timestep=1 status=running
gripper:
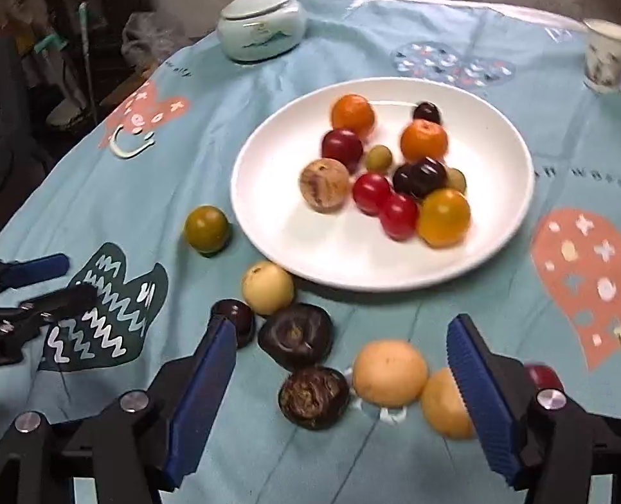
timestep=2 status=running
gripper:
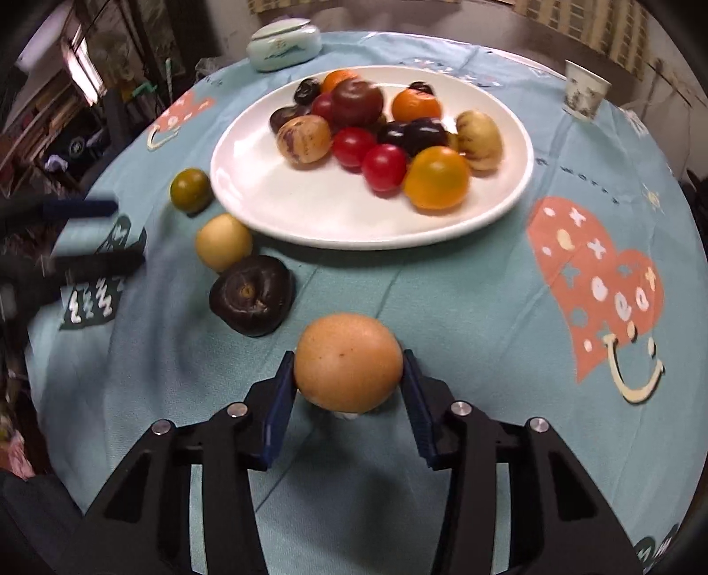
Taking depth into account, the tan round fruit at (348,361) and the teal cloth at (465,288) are 8 centimetres apart.
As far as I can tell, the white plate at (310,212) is 17 centimetres from the camera.
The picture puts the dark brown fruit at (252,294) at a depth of 14 centimetres.
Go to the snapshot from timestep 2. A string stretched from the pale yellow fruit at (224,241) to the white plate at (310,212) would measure 6 centimetres.
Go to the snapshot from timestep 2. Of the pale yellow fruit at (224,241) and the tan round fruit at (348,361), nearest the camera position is the tan round fruit.
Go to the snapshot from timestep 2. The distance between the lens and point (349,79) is 16 centimetres.
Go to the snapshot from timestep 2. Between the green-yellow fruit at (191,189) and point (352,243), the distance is 15 centimetres.
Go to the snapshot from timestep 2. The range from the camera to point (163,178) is 23 centimetres.
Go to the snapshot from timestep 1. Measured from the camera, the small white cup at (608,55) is 33 centimetres away.
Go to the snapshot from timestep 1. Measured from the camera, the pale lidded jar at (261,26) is 49 centimetres away.
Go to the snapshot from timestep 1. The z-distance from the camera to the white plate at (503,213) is 28 centimetres.
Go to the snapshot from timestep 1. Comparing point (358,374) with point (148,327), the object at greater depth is point (148,327).
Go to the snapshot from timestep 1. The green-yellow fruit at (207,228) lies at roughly 32 centimetres from the camera.
